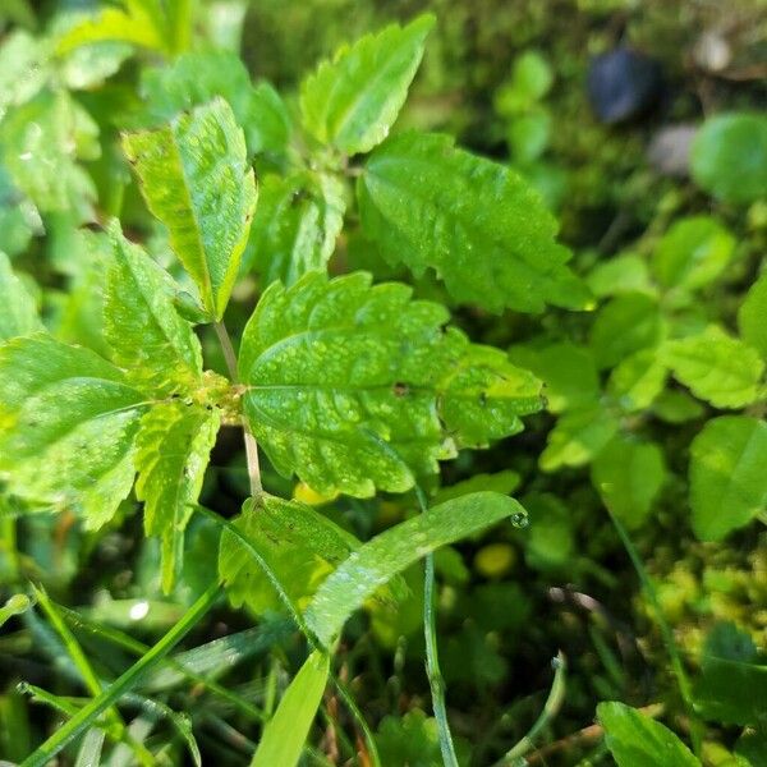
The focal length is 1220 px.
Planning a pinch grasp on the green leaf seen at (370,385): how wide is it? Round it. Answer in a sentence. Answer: The breadth of the green leaf seen at (370,385) is about 1 inch.
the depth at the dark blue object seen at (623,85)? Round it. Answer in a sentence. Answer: The scene depth at the dark blue object seen at (623,85) is 8 inches.
